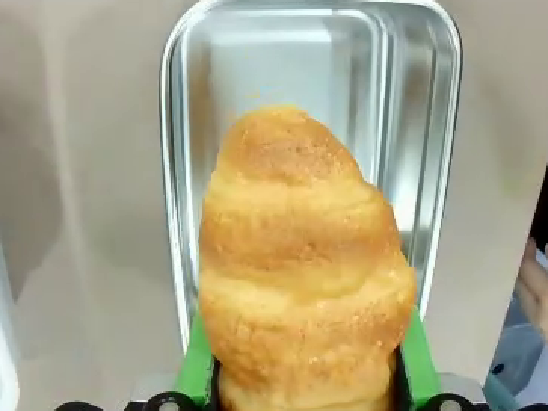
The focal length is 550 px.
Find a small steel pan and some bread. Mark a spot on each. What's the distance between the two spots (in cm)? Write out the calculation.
Small steel pan: at (280, 52), depth ≈ 25.9 cm
Bread: at (301, 309), depth ≈ 10.7 cm
Offset in the image plane ≈ 8.9 cm
Depth offset = 25.9 - 10.7 = 15.2 cm
Distance = √(offset in the image plane² + depth offset²) = √(8.9² + 15.2²) = 17.6 cm
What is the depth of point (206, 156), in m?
0.265
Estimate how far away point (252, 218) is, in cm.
10.9
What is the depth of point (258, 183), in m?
0.112
